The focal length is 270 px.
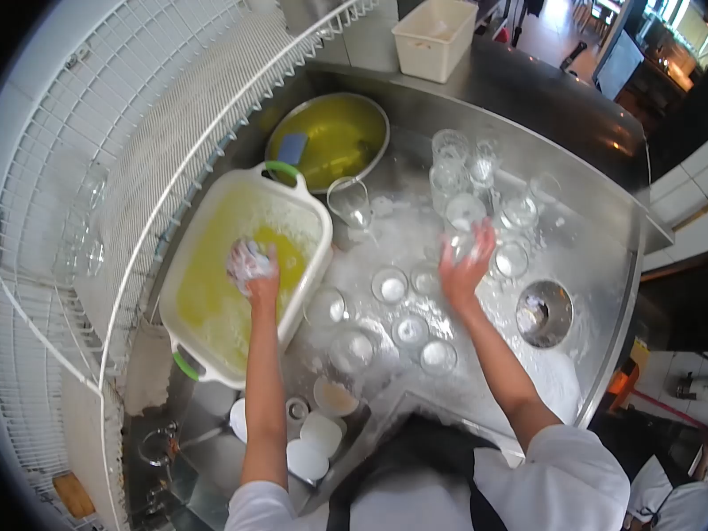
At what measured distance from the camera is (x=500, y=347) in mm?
408

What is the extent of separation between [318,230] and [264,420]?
37.1cm

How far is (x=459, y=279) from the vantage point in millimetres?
426

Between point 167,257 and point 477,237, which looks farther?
point 167,257

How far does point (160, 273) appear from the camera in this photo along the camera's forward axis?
0.58m

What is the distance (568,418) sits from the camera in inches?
18.78

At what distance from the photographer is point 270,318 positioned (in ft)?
1.60

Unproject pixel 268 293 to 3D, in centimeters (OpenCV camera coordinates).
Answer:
(-16.3, 5.3, 49.5)

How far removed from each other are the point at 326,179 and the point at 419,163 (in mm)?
328

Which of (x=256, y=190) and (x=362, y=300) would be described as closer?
(x=256, y=190)

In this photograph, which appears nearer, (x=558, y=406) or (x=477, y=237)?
(x=477, y=237)

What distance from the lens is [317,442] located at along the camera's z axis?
86.4 centimetres

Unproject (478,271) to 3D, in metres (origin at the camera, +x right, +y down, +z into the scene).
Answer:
(0.210, 0.009, 0.427)

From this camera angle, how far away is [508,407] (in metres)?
0.36

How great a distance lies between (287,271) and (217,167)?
347mm

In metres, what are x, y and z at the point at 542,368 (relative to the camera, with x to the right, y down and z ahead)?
(0.471, 0.259, 0.528)

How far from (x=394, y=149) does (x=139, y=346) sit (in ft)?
3.22

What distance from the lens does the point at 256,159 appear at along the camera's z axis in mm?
678

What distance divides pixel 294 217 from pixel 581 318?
774 millimetres

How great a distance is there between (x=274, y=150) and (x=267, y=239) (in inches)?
11.12

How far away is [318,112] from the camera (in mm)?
685
